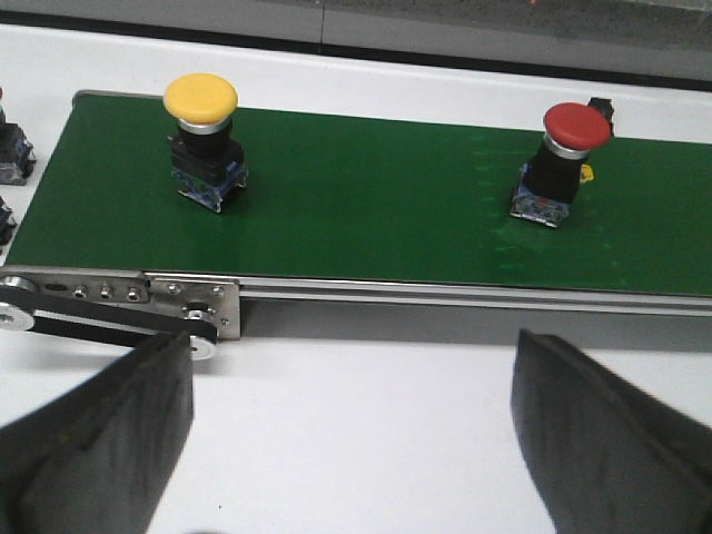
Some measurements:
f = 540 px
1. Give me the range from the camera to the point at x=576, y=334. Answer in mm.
400 mm
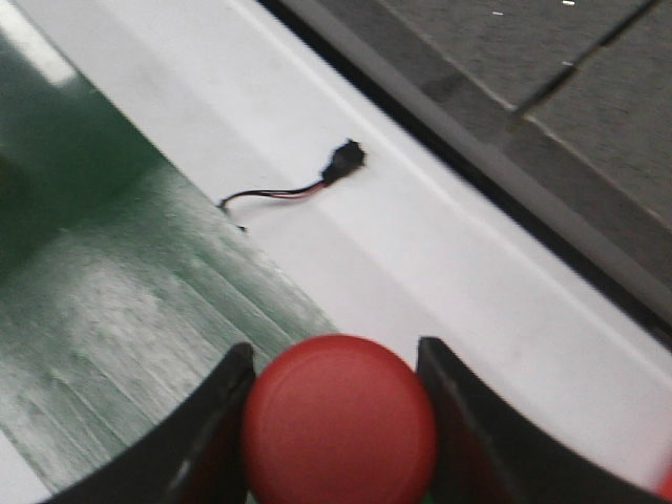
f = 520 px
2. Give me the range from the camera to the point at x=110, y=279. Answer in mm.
274 mm
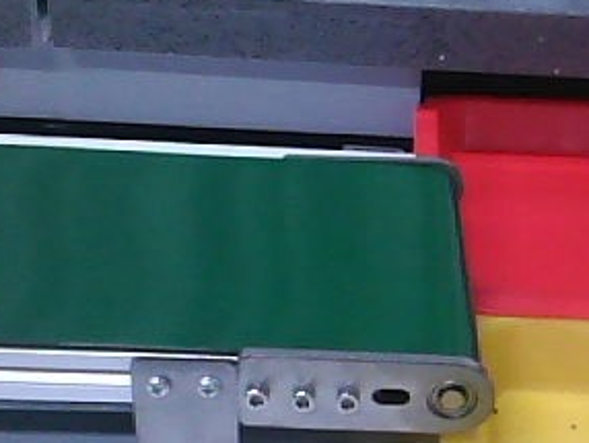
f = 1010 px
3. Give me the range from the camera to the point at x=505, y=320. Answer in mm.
406 mm
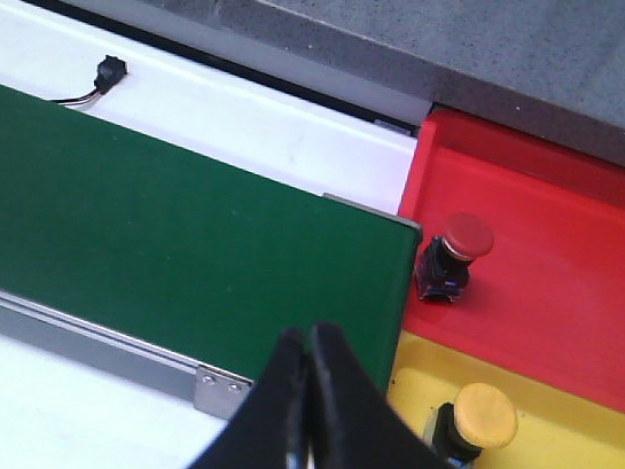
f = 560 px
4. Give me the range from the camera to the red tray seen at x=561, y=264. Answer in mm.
513 mm
